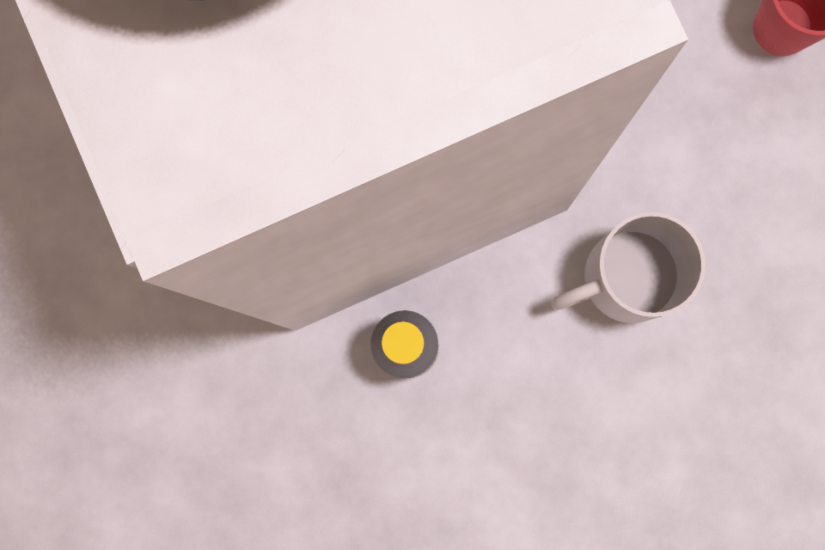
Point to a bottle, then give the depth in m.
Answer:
(405, 345), 0.866 m

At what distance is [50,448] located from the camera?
981 millimetres

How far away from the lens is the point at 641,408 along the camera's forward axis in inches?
38.18

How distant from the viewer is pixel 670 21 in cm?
49.2

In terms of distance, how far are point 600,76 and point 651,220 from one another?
0.430 m

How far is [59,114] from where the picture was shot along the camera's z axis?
100.5 centimetres

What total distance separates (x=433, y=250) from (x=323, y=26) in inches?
14.27

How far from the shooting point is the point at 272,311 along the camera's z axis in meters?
0.784

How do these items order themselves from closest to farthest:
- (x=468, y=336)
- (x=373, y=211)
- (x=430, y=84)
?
(x=430, y=84), (x=373, y=211), (x=468, y=336)

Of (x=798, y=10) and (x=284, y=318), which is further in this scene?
(x=798, y=10)

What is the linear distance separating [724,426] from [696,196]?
188 mm

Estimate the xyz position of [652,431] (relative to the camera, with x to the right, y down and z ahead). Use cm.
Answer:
(19.3, 12.6, 96.8)

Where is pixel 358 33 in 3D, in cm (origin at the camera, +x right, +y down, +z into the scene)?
(-2.2, -9.9, 49.6)

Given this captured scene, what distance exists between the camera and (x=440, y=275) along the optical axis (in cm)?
98.4

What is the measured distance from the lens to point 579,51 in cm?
49.2

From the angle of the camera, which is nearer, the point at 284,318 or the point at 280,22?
the point at 280,22

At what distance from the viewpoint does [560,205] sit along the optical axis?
0.926m

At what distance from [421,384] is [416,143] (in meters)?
0.507
